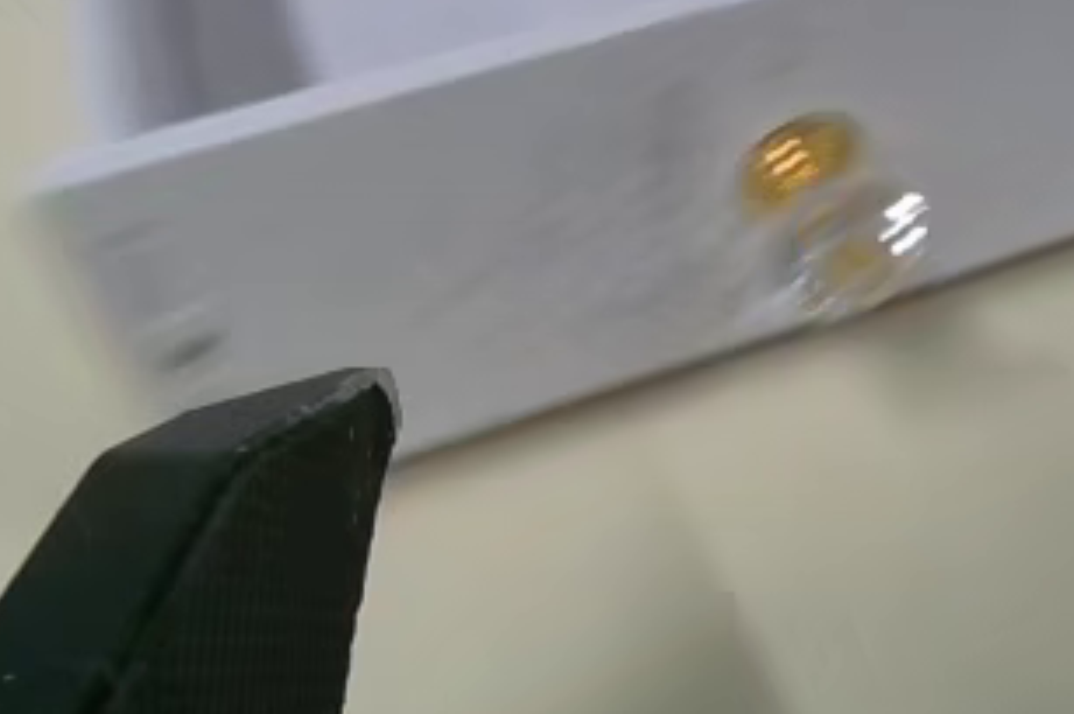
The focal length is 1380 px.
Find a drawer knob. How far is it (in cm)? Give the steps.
Pixel: (848, 225)
Endpoints: (766, 236), (909, 188)
Size in pixels = sqrt((909 - 766)**2 + (236 - 188)**2) = 151 px
Actual size ~ 1.8 cm
Distance from the camera = focal length * actual size / size in pixels = 1380 * 1.8 / 151 = 16.5 cm
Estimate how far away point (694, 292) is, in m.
0.165
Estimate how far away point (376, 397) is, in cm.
9.7
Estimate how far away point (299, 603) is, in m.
0.081
